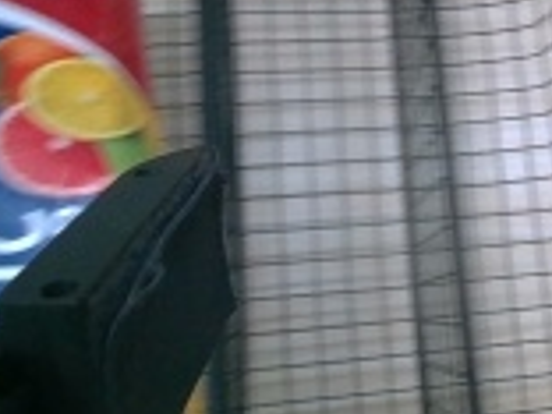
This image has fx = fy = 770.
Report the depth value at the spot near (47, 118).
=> 206 mm
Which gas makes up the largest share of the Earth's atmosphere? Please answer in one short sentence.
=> Nitrogen makes up the largest share of the Earth's atmosphere.
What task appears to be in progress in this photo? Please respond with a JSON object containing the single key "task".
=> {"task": "handling or approaching a colorful package beside a wire mesh"}
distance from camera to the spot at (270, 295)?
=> 336 mm
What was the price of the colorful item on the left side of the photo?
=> The price of that item cannot be determined from the photo.
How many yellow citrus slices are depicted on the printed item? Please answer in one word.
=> One
